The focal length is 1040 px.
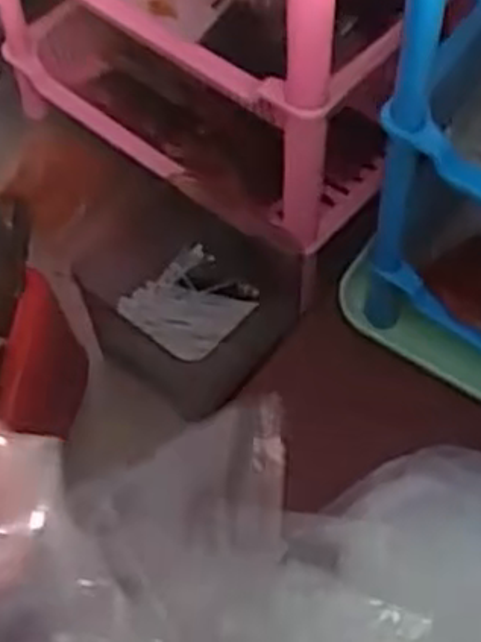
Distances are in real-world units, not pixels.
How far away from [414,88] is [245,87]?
126 mm

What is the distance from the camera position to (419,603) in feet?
1.64

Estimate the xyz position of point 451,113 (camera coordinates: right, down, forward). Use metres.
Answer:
(0.127, -0.125, 0.612)

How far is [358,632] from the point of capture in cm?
50.1

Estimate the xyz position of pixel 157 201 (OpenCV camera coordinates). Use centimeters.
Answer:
(-6.2, -9.0, 77.7)

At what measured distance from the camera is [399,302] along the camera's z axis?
0.69 m

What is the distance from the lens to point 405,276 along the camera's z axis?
64.0cm

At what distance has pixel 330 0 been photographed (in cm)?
51.9

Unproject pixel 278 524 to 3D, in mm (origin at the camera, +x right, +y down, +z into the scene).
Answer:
(19, 96, 511)

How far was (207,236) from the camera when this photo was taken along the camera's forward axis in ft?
2.52

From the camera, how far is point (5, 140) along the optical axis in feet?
2.79

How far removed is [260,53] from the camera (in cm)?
64.8

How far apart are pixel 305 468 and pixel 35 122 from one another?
0.36 metres

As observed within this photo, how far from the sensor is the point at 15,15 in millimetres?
774
